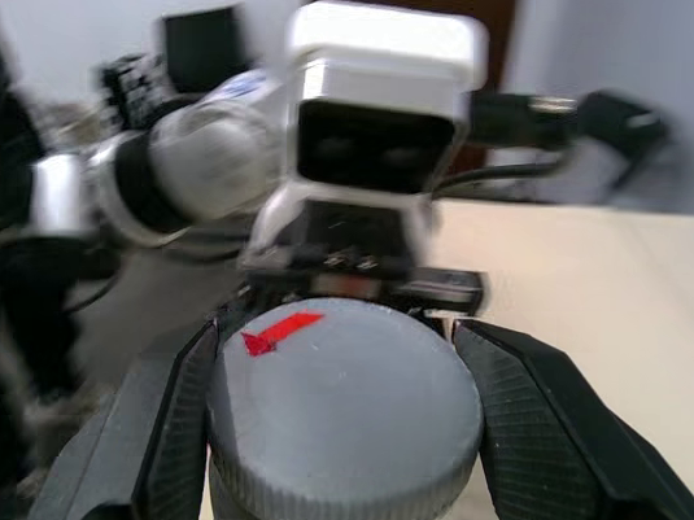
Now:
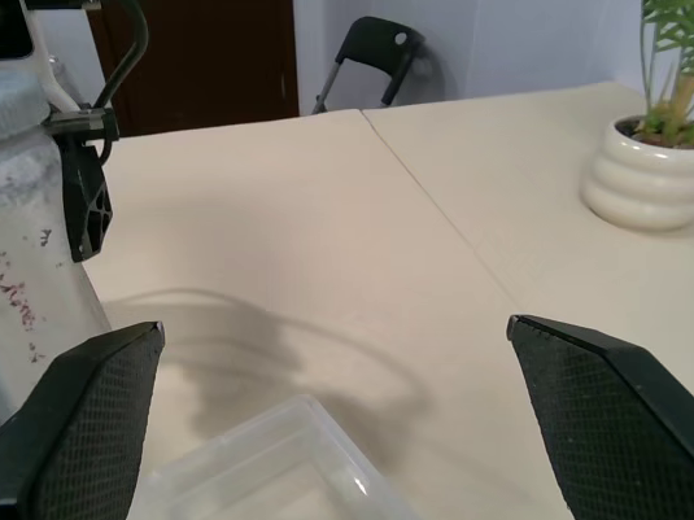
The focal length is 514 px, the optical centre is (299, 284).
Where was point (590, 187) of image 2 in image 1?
out of view
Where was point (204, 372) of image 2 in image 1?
hidden
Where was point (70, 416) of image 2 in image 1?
on the gripper
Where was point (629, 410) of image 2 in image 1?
on the gripper
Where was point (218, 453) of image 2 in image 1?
out of view
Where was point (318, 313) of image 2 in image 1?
hidden
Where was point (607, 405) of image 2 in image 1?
on the gripper
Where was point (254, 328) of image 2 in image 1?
hidden
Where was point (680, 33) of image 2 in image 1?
out of view
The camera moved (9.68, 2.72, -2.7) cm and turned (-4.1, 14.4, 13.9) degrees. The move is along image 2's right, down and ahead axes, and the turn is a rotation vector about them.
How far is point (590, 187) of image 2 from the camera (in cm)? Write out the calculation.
Same point in image 1: out of view, so can't triangulate
Estimated depth: about 48.3 cm
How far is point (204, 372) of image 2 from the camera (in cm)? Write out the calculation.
Same point in image 1: hidden, so can't triangulate
Estimated depth: about 33.5 cm
